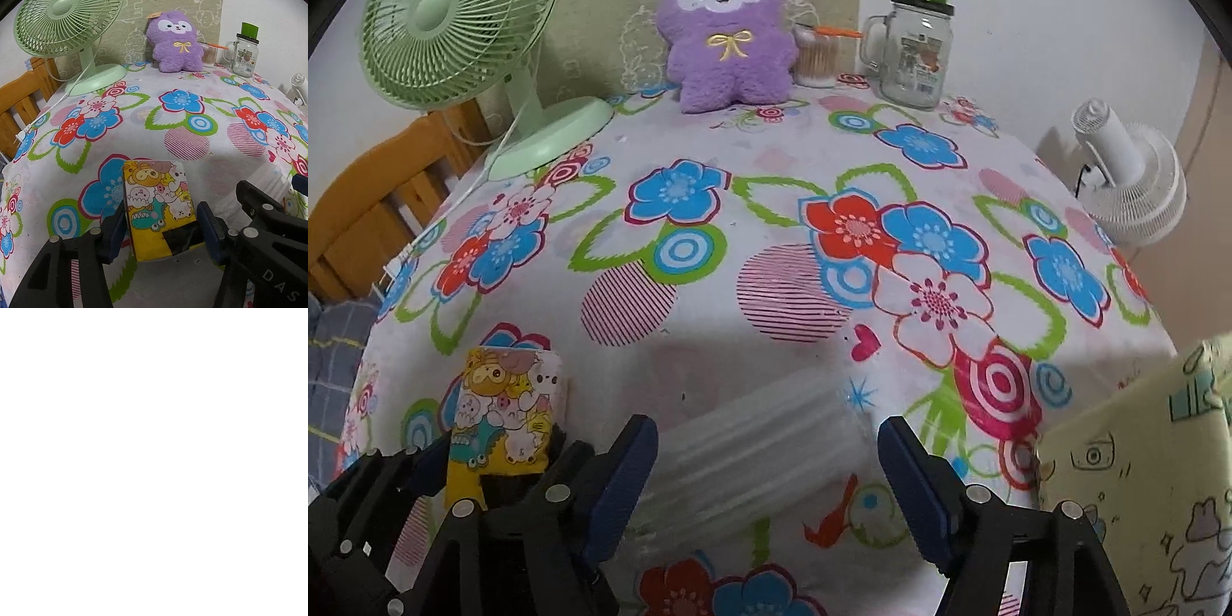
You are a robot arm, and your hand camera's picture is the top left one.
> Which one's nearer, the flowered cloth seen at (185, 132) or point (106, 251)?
point (106, 251)
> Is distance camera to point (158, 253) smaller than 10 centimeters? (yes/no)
yes
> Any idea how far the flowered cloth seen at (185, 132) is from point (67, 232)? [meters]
0.178
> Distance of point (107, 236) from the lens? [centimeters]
7.0
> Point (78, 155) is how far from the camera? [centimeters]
17.1
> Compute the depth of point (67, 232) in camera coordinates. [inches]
4.3
